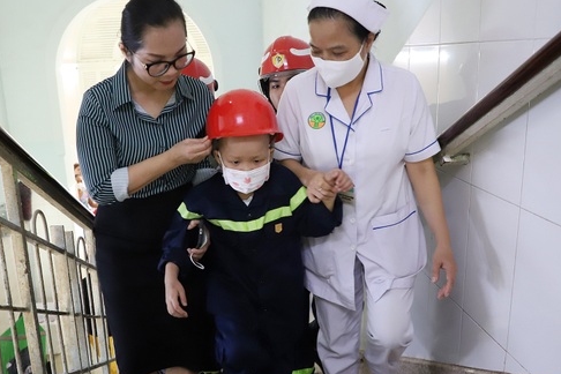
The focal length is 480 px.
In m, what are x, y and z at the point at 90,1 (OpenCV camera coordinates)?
(-2.55, -2.48, 6.31)

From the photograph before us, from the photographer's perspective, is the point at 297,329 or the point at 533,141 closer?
the point at 533,141

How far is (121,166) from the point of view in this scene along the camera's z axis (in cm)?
164

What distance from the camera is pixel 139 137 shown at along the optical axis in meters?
1.62

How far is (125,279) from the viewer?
1693 millimetres

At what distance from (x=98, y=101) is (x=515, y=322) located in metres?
1.50

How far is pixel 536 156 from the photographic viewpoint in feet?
4.52

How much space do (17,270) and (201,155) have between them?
30.7 inches

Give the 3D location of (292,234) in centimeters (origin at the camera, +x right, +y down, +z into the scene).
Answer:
(4, 17, 169)

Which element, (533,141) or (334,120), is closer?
(533,141)

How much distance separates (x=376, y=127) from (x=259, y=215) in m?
0.49

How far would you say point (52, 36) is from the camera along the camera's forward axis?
6304mm

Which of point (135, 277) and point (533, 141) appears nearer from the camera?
point (533, 141)

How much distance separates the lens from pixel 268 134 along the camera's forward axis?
1.62m

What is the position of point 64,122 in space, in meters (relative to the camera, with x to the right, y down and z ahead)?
(-3.03, -0.90, 6.51)

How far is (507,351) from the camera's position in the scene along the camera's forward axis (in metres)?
1.52

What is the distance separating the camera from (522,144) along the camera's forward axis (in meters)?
1.44

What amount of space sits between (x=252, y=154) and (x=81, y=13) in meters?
5.89

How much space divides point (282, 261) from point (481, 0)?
108 centimetres

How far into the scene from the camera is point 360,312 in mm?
1845

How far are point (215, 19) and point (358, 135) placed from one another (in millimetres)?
5533
